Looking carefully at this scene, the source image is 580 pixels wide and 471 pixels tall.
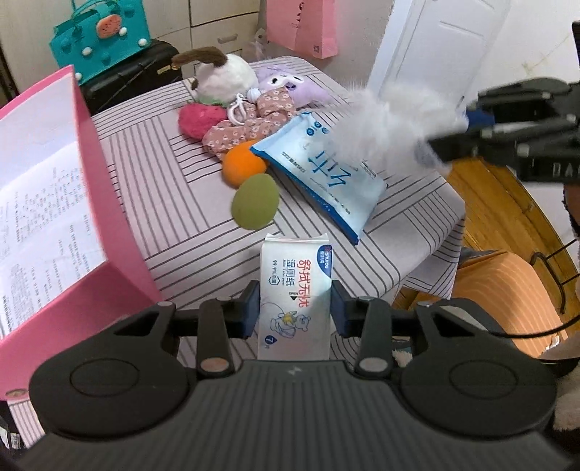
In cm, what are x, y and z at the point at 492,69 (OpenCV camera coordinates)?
(114.3, -88.2, 103.1)

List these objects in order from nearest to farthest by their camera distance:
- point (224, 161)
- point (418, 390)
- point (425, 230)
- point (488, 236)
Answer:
1. point (418, 390)
2. point (224, 161)
3. point (425, 230)
4. point (488, 236)

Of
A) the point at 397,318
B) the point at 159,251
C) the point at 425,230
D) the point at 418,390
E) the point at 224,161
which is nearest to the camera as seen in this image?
the point at 418,390

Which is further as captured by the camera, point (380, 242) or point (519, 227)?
point (519, 227)

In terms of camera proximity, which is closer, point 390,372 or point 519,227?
point 390,372

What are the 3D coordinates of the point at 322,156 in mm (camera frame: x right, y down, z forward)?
(28, -63, 246)

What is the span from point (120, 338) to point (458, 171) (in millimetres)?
1636

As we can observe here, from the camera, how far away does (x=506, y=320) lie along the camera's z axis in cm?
43.7

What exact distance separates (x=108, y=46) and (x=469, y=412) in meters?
0.933

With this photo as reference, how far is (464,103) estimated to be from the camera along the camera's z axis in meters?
1.319

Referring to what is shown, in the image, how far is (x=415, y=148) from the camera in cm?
14.4

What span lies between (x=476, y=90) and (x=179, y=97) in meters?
1.659

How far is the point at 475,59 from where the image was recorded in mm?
982

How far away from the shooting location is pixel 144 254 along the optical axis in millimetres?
215

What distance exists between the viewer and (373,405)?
4.5 centimetres

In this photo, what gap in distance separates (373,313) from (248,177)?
6.51 inches

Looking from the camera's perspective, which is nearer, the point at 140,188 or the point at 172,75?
the point at 140,188

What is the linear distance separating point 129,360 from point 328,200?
0.678 feet

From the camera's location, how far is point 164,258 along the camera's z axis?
216mm

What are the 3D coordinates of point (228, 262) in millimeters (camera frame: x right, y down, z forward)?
(-54, 33, 224)

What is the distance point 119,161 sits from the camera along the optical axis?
26.3 centimetres

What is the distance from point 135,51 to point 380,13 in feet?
2.475

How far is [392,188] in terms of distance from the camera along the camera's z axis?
29.3cm
